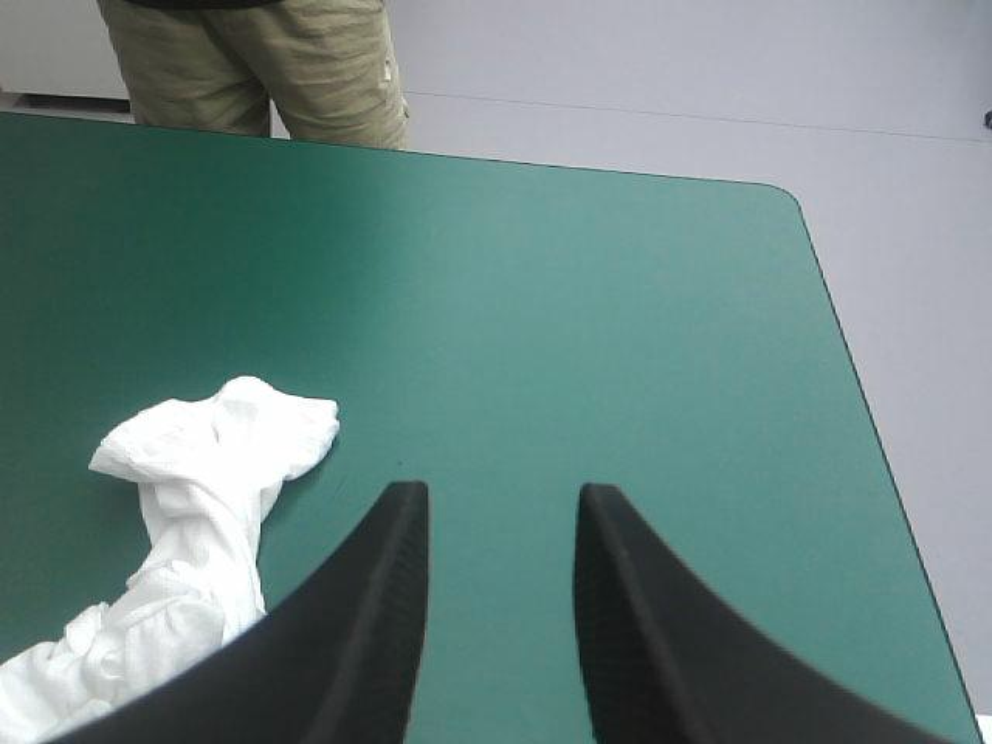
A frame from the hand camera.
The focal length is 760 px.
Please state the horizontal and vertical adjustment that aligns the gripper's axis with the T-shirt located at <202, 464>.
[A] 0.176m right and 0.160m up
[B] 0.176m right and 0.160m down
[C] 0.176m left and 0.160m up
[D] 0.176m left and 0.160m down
[D] 0.176m left and 0.160m down
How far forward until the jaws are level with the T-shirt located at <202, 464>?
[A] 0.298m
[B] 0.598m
[A] 0.298m
